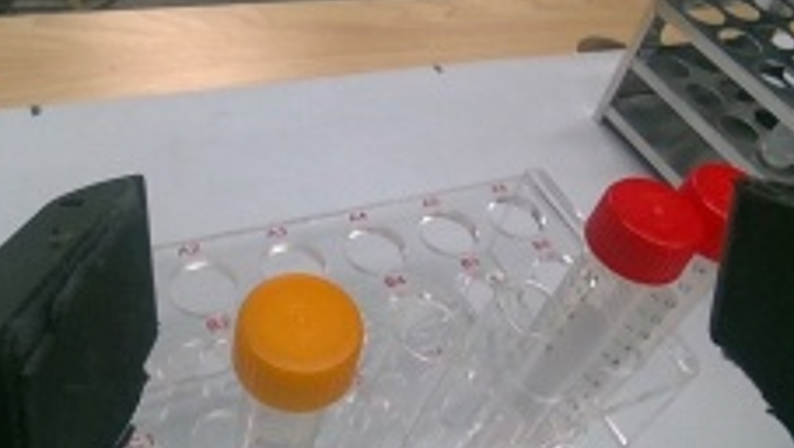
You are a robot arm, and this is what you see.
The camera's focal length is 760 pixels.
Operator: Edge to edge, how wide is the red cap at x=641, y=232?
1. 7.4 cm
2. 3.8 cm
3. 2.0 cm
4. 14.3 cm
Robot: 3
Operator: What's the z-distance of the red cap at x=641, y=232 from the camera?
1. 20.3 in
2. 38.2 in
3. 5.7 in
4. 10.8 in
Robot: 3
